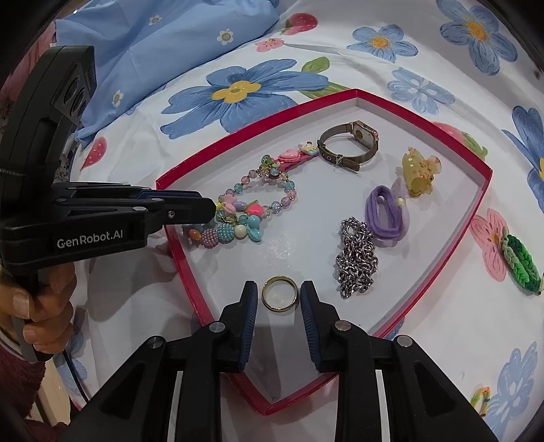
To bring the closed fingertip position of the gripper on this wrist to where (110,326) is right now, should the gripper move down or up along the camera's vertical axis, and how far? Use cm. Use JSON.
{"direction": "down", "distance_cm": 4.4}

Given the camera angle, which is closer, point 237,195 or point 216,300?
point 216,300

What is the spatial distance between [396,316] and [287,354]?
0.217 ft

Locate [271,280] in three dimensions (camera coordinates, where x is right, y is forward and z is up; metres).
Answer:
(-0.003, 0.135, -0.030)

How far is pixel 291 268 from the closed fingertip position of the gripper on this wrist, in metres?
0.019

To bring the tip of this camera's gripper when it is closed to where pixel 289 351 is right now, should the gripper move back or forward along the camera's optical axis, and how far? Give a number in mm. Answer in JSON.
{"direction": "back", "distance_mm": 19}

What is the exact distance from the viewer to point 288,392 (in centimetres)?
9.6

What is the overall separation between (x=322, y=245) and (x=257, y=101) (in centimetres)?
23.2

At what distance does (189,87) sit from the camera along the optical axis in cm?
32.5

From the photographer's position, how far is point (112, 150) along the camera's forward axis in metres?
0.268

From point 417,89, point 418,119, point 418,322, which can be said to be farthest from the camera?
point 417,89

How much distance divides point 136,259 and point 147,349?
119 mm

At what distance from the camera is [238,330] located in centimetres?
7.9

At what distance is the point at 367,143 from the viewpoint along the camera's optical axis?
189mm

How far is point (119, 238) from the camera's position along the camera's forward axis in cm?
7.7

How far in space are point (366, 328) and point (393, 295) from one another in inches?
1.13

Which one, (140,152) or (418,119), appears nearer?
(418,119)

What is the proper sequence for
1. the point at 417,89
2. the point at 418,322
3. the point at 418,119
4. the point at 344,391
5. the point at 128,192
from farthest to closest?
the point at 417,89 > the point at 418,119 > the point at 128,192 > the point at 418,322 > the point at 344,391

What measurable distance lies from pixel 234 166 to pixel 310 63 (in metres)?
0.290

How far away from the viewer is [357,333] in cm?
7.2

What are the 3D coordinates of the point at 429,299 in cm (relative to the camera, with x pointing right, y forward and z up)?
(10.4, 10.9, -4.4)

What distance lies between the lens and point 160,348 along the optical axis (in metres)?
0.063

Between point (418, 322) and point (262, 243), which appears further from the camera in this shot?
point (262, 243)

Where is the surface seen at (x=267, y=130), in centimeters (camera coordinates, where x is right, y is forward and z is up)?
(-1.0, 21.1, 11.4)

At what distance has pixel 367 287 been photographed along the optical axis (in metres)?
0.120

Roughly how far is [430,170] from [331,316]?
149mm

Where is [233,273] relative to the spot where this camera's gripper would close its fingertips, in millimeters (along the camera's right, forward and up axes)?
(-31, 14, 8)
